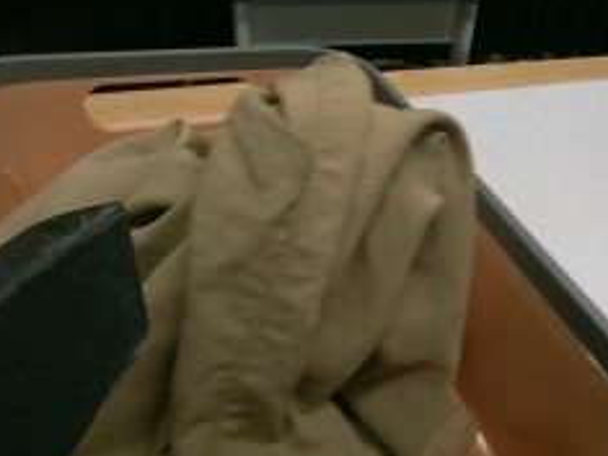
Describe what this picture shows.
A crumpled tan piece of fabric sits in an orange-brown bin with a grey rim, with a dark gripper part at the left edge.
Find the distance between the point at [275, 6] and the camera. Measure in cm.
Approx. 159.6 cm
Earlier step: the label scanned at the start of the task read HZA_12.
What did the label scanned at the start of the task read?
HZA_12
farther from camera: the point at [588, 167] than the point at [53, 133]?
Yes
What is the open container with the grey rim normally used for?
Holding or carrying things
Distance of the point at [122, 63] from the lens? Measure in cm.
Approx. 28.4 cm
Compute the depth of the cloth located at [296, 322] in camera coordinates. Measure in cm.
Approx. 11.2 cm
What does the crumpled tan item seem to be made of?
It seems to be made of woven fabric.
